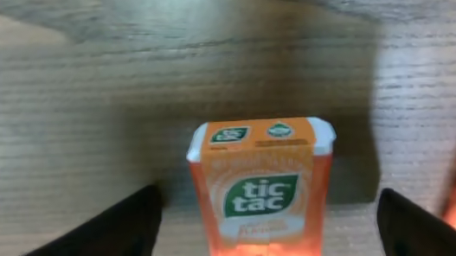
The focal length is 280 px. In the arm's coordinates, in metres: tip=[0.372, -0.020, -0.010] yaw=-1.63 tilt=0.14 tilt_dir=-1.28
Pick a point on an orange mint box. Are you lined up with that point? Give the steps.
Orange mint box: pixel (261, 191)
Spot straight below the gripper: (263, 204)
Error right in the picture ≈ -0.002 m
Error up in the picture ≈ 0.020 m
Picture right, in the arm's axes = (cos(yaw), sin(yaw)) = (cos(-1.63), sin(-1.63)) = (-0.059, -0.998)
Picture up, in the arm's axes = (-sin(yaw), cos(yaw)) = (0.998, -0.059)
Move = error right × picture right + error up × picture up = -0.002 × (-0.059, -0.998) + 0.020 × (0.998, -0.059) = (0.020, 0.001) m
Goal = tip + move = (0.372, -0.020) + (0.020, 0.001) = (0.392, -0.019) m
Distance to move = √(0.020² + 0.001²) = 0.02002 m
Lined up (within 0.02 m)? 0.02002 ≥ 0.02, so no
